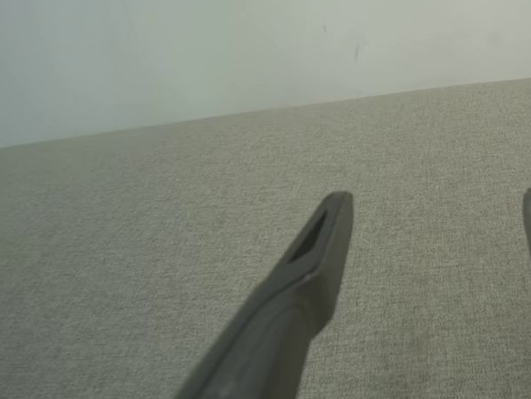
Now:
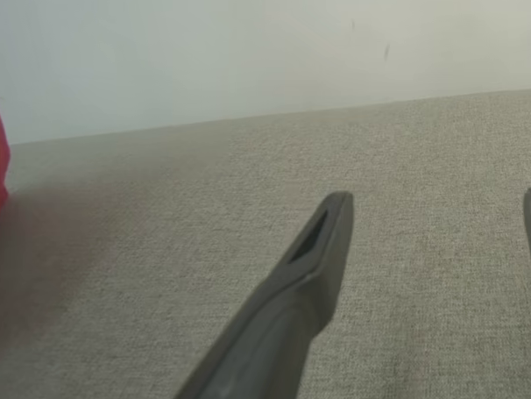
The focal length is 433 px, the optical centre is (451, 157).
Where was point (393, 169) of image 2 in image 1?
[359, 152]
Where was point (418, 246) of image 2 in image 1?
[378, 211]
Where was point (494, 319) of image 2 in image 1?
[437, 262]
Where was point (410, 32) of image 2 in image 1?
[378, 33]
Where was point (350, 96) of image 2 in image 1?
[324, 95]
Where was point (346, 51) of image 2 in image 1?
[319, 52]
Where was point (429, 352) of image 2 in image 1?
[384, 288]
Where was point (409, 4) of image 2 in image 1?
[376, 8]
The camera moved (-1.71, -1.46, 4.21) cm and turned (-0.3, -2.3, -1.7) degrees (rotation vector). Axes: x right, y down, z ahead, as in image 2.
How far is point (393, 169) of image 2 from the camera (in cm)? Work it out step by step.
Same point in image 1: (359, 152)
Lens distortion: small
Corrected for the turn = (359, 152) rotated by (0.3, 2.3, 1.7) degrees = (377, 147)
Parallax in y = 147 - 169 = -22 px
Pixels from centre = 147 - 157 = -10 px
Depth = (focal length · move down - pixels from centre · move ahead) / parallax = (433 · (-1.46) - (-10) · 4.21) / (-22) = (-632.18 - (-42.1)) / (-22) = -590.08 / (-22) = 26.8 cm
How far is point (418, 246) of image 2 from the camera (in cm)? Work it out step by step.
Same point in image 1: (378, 211)
Lens distortion: small
Corrected for the turn = (378, 211) rotated by (0.3, 2.3, 1.7) degrees = (394, 206)
Parallax in y = 206 - 246 = -40 px
Pixels from centre = 206 - 157 = 49 px
Depth = (focal length · move down - pixels from centre · move ahead) / parallax = (433 · (-1.46) - 49 · 4.21) / (-40) = (-632.18 - 206.29) / (-40) = -838.47 / (-40) = 21.0 cm
